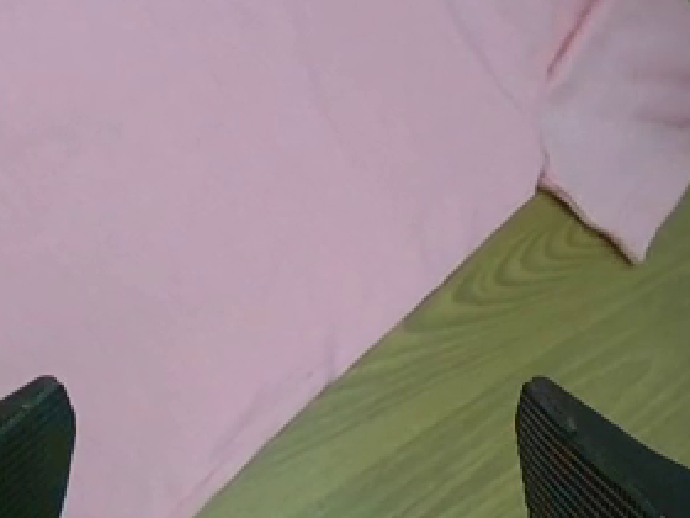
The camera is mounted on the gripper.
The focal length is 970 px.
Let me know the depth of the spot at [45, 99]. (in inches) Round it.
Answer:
15
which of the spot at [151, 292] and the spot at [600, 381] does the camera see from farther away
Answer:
spot at [600, 381]
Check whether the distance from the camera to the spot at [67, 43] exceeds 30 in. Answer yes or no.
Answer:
no
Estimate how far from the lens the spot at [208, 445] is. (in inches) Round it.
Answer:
14
